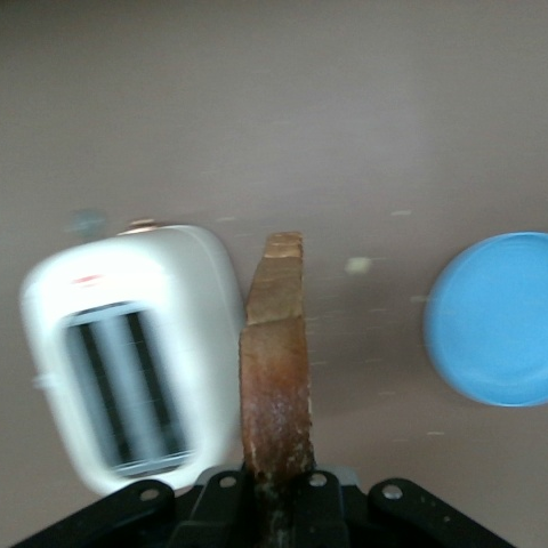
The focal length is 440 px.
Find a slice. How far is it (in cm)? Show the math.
Position in the image: (276, 360)
Opposite edges: (239, 392), (310, 388)
Size in pixels = √((310 - 239)² + (392 - 388)²) = 71 px
Actual size ≈ 2.0 cm
Depth = focal length · actual size / size in pixels = 440 · 2.0 / 71 = 12.4 cm
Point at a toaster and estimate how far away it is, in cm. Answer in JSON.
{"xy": [199, 332], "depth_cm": 37.3}
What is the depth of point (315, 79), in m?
0.474
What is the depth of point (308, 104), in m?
0.479
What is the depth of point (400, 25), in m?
0.464
